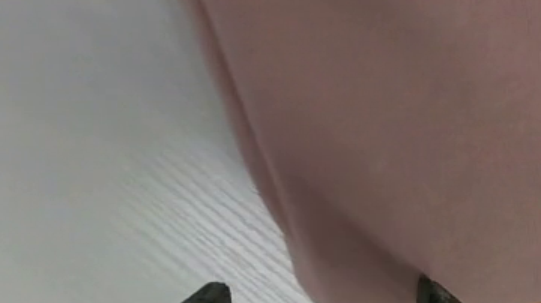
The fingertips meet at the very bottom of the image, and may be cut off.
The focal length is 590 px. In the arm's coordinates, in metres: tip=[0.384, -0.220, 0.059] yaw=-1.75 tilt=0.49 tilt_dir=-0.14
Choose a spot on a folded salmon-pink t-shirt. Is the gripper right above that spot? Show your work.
Folded salmon-pink t-shirt: at (430, 87)
Spot straight below the gripper: (323, 263)
Error right in the picture ≈ 0.028 m
Error up in the picture ≈ 0.050 m
Picture right, in the arm's axes = (cos(yaw), sin(yaw)) = (cos(-1.75), sin(-1.75)) = (-0.178, -0.984)
Picture up, in the arm's axes = (-sin(yaw), cos(yaw)) = (0.984, -0.178)
Move = error right × picture right + error up × picture up = 0.028 × (-0.178, -0.984) + 0.050 × (0.984, -0.178) = (0.044, -0.036) m
New position = tip + move = (0.384, -0.220) + (0.044, -0.036) = (0.428, -0.256) m
Distance to move = √(0.044² + (-0.036)²) = 0.057 m
Lined up (within 0.02 m)? 0.057 ≥ 0.02, so no
